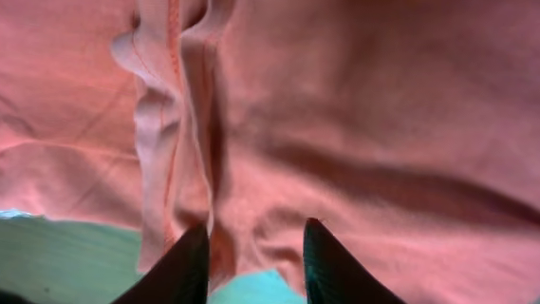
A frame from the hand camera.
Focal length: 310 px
Gripper vs the red cloth seen at (348,85) in the camera picture: move up or move down to point straight at it?
up
What's the sideways correction so the jaws line up with the red cloth seen at (348,85), in centimetres?
3.8 to the right
find the forward offset of the red cloth seen at (348,85) from the fingertips along the approach axis
(in centimetres) Number only.
5.1
